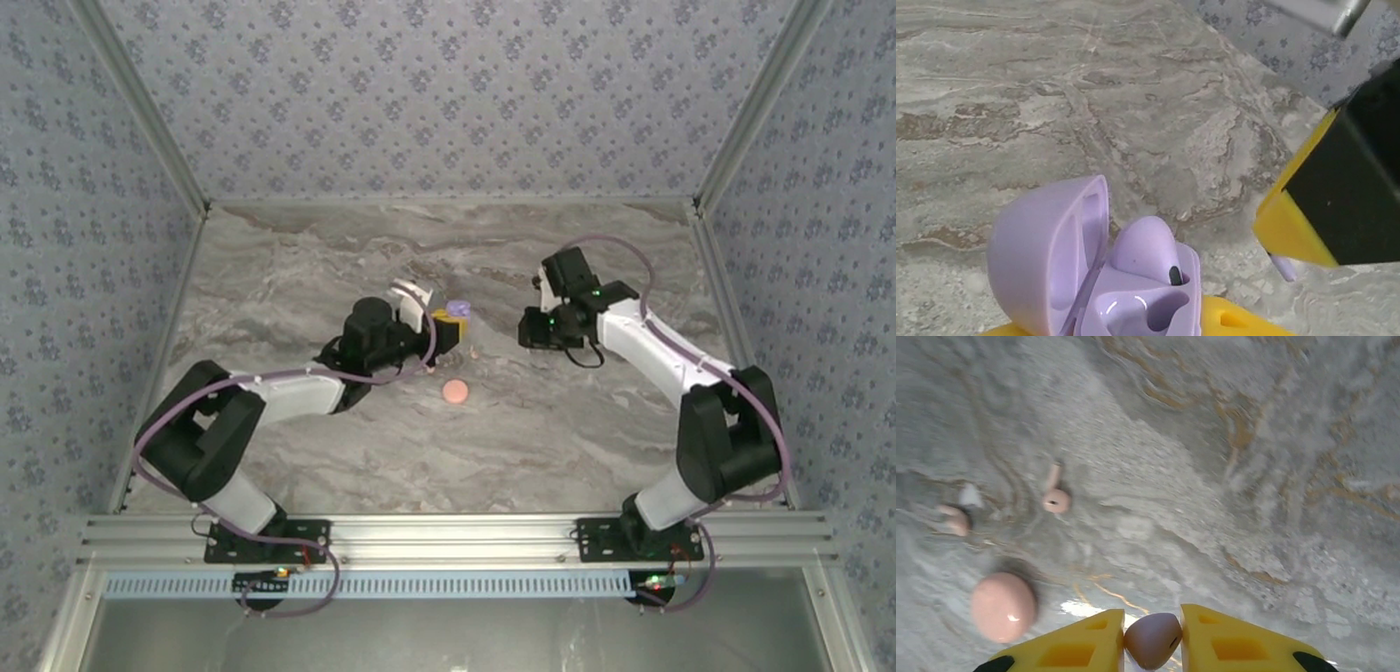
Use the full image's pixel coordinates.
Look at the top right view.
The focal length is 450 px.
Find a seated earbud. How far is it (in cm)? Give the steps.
Position in the image: (1150, 253)
Endpoints: (1118, 237), (1177, 255)
Size in the image = sqrt((1177 - 1118)^2 + (255 - 237)^2) = 62 px
Actual size ≈ 1.2 cm
Distance = focal length * actual size / size in the image = 450 * 1.2 / 62 = 8.7 cm
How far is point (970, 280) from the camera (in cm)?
24.9
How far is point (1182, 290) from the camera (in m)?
0.082
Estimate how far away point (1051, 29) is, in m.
0.468
